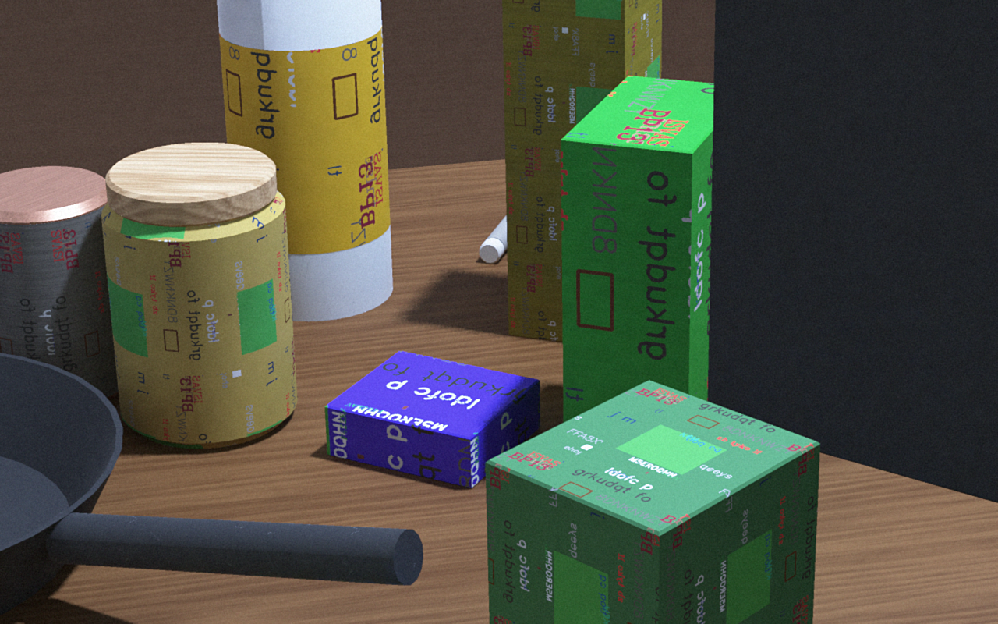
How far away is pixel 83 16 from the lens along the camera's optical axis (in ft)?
16.512

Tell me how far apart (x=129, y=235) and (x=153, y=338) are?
52 millimetres

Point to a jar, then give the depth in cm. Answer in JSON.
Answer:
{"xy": [199, 294], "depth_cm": 104.2}

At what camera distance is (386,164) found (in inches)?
48.20

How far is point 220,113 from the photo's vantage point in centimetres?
436.8

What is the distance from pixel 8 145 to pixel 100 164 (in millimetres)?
230

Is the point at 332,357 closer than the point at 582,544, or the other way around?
the point at 582,544

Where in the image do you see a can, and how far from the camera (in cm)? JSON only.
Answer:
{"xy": [56, 272], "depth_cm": 108.5}

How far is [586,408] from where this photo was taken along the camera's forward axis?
3.382 feet

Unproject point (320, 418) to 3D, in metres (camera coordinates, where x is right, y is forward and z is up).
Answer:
(-0.089, 1.109, -0.053)

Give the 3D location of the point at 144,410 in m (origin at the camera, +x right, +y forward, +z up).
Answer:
(-0.172, 1.075, -0.048)

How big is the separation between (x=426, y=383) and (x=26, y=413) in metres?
0.193

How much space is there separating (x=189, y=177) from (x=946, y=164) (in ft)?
1.320

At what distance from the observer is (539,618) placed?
0.629m

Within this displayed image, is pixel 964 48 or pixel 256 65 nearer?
pixel 964 48

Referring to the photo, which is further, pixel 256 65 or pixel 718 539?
pixel 256 65

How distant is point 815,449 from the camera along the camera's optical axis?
0.630 m

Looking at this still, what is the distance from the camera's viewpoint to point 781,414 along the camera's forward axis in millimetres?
873

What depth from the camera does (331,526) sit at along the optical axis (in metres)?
0.863
